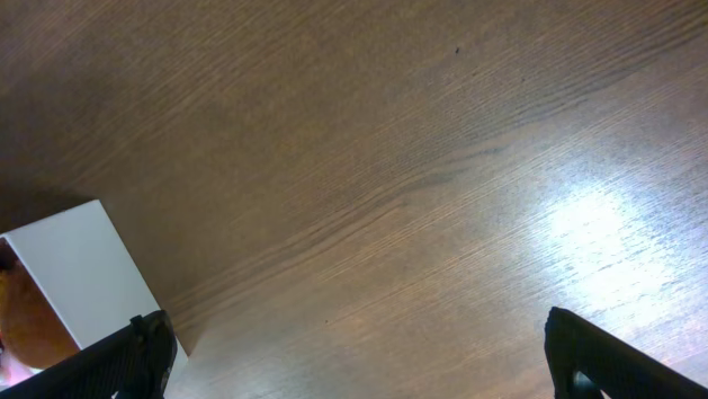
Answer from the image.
Input: Let me check the distance from pixel [226, 20] to pixel [372, 265]. Use millimetres. Digits only.
Output: 249
Input: Going by depth from the camera, is pixel [414, 312] the nearer one relative to pixel [226, 20]? (Y/N)
Output: N
Input: What's the 3D distance pixel [414, 312] to pixel [549, 227]? Use millimetres. Digits only.
Output: 150
